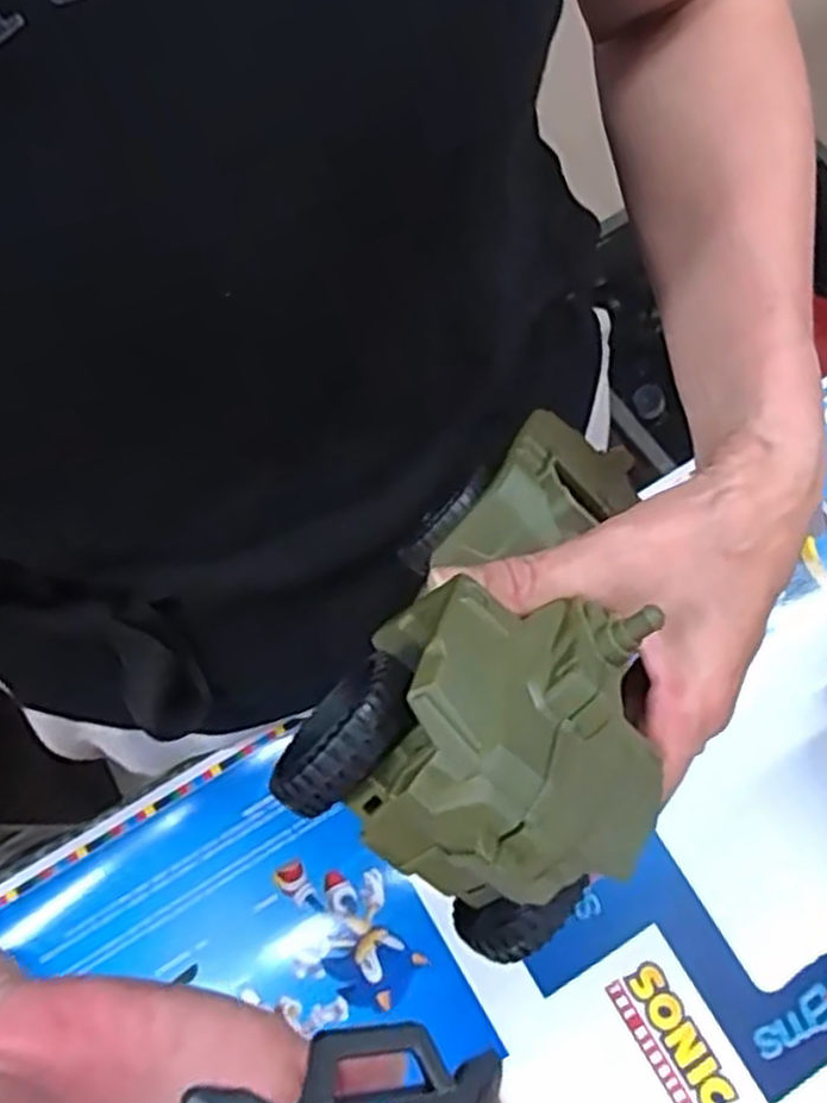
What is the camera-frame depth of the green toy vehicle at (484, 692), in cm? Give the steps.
Edges: (583, 439), (300, 817)
Physical size parallel to the image plane ≈ 14.4 cm
Apparent size = √((583 − 300)² + (817 − 439)²) = 472 px
Focal length ≈ 890 px
Distance = focal length × physical size ÷ apparent size = 890 × 14.4 ÷ 472 = 27.2 cm
